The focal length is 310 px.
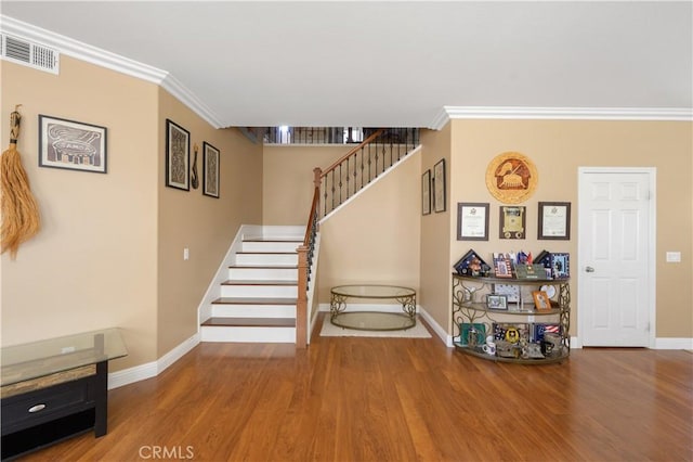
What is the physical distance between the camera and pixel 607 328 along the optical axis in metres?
3.80

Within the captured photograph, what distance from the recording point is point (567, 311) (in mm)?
3488

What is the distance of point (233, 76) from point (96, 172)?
1.48 m

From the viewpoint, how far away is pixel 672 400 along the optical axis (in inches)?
104

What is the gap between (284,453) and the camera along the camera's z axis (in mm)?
1976

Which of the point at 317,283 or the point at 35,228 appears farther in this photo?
the point at 317,283

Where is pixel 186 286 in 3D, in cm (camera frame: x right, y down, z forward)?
(-183, 64, 357)

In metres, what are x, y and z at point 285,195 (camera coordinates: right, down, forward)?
(-1.24, -0.72, 6.33)

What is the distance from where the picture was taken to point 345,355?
3.52m

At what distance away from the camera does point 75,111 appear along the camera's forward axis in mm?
2557

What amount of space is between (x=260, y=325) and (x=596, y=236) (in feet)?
13.9

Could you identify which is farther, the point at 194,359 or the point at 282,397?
the point at 194,359

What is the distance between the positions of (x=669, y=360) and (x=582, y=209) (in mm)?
1872

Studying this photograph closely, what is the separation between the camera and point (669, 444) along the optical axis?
2.12 meters

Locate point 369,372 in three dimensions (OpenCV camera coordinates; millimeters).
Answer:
(232, 1407, 3098)

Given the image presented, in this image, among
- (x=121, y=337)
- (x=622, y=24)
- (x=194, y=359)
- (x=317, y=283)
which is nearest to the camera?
(x=622, y=24)

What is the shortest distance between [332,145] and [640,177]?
4708 mm

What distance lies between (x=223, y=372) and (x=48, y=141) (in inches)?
96.8

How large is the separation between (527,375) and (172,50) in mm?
4391

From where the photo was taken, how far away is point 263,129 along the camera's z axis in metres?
6.27

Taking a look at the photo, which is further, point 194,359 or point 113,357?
point 194,359

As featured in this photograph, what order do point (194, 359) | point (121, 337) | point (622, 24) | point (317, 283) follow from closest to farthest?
1. point (622, 24)
2. point (121, 337)
3. point (194, 359)
4. point (317, 283)

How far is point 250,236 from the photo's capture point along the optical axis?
226 inches
